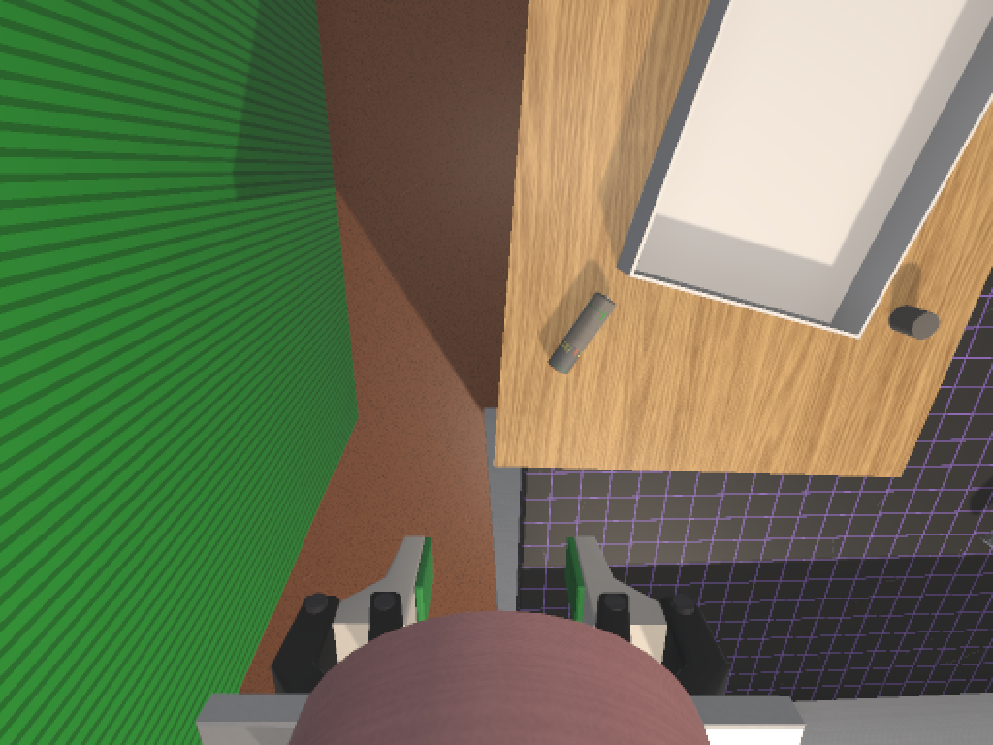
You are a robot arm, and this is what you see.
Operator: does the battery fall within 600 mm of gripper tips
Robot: Yep
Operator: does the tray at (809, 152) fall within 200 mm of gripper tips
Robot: Nope
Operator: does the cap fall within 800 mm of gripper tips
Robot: Yep
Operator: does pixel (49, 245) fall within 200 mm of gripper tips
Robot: Nope
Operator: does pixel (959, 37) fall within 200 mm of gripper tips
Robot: Nope
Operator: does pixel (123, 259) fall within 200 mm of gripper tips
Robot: Nope
